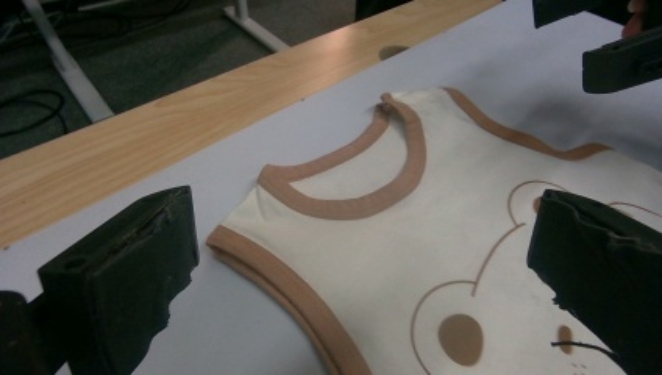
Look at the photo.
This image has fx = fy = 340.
[request] Compute the depth of the spot at (180, 253) in camera coordinates.
A. 7.6cm
B. 4.8cm
C. 12.1cm
D. 3.0cm
[reply] A
[request] i need the depth for the spot at (149, 238)
A. 6.6cm
B. 4.0cm
[reply] A
[request] distance from camera to the spot at (32, 75)?
A. 70.5cm
B. 230.8cm
C. 127.6cm
[reply] C
[request] What's the range from the camera to the spot at (67, 67)?
A. 204.8cm
B. 125.0cm
[reply] B
[request] From this vantage point, how far off is the spot at (278, 117)?
A. 14.7cm
B. 8.6cm
C. 25.2cm
[reply] C
[request] Depth reading at the spot at (150, 136)?
A. 26.0cm
B. 14.2cm
[reply] A
